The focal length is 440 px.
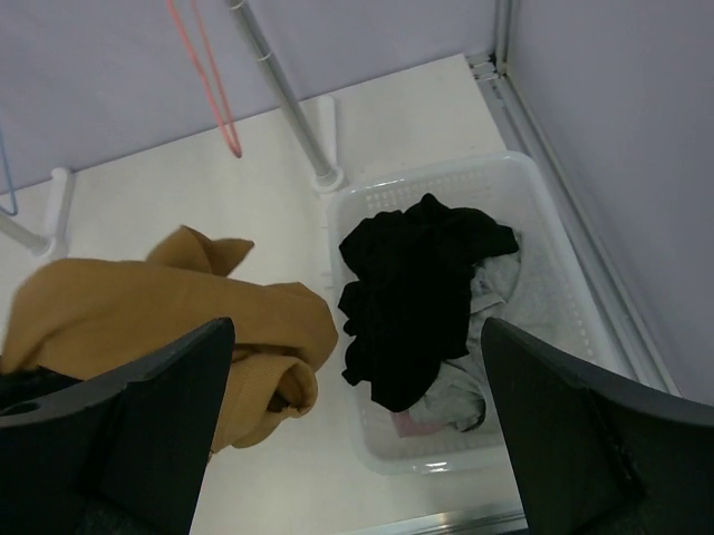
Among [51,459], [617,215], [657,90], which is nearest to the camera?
[51,459]

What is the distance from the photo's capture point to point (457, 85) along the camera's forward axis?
75.6 cm

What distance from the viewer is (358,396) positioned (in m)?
0.457

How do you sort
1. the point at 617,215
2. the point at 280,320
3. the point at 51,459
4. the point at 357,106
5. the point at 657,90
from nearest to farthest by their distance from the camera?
the point at 51,459 → the point at 280,320 → the point at 657,90 → the point at 617,215 → the point at 357,106

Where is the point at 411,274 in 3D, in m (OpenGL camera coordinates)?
(0.048, -0.002, -0.427)

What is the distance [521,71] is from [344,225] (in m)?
0.457

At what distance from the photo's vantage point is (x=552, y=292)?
1.593 feet

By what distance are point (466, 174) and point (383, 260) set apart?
0.661ft

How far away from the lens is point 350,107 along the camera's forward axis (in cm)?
78.4

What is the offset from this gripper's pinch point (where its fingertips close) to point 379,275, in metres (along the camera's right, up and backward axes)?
(0.020, 0.016, -0.281)

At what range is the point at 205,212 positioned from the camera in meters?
0.746

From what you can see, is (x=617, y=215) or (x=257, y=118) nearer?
(x=617, y=215)

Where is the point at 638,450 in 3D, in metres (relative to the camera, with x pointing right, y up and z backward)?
(0.043, -0.028, -0.067)

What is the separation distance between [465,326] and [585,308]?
12.7cm

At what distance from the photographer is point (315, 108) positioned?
0.801 m

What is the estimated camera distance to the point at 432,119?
0.733 meters

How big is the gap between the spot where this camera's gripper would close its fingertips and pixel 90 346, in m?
0.151

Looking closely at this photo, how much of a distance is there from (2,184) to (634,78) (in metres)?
1.082

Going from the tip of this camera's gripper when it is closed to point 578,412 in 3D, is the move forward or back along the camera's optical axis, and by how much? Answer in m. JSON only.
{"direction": "back", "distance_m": 0.063}

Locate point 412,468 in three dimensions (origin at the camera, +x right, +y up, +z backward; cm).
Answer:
(4.8, -18.6, -41.2)

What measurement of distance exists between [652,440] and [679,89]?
46.3cm

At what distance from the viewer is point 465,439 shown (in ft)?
1.521

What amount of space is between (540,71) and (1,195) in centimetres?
104.3

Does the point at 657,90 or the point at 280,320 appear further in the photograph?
the point at 657,90

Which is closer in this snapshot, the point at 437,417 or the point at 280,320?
the point at 280,320

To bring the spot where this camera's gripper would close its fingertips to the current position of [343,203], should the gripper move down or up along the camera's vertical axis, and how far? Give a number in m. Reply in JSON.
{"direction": "up", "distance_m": 0.109}

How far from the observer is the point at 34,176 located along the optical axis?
0.857 meters
